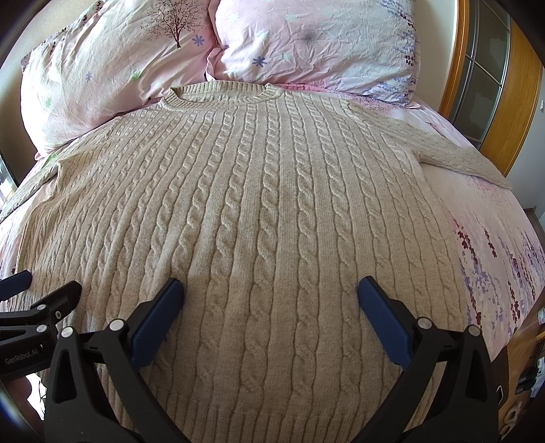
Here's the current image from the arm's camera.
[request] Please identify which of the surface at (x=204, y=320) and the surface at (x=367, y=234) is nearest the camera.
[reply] surface at (x=204, y=320)
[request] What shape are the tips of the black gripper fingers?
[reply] The tips are rounded.
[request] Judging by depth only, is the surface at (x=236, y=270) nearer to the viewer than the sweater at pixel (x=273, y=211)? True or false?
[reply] True.
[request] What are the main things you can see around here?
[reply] Sweater, bed, pillows, gripper fingers
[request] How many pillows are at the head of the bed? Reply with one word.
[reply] Two
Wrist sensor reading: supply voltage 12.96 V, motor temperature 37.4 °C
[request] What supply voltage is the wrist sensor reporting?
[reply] 12.96 V
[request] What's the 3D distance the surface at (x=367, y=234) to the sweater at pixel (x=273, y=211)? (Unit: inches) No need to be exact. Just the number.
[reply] 3
